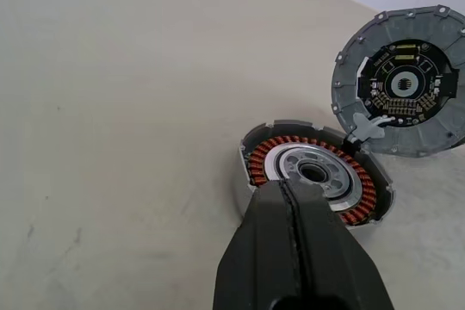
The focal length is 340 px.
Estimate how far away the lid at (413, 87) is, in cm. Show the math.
Real size ≈ 7.8 cm
Edge pixels: (405, 9), (421, 155)
Apparent size = √((421 - 405)² + (155 - 9)²) = 147 px
Depth = focal length · real size / apparent size = 340 · 7.8 / 147 = 18.0 cm
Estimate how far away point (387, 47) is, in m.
0.189
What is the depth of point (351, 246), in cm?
6.8
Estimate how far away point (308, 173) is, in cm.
18.8
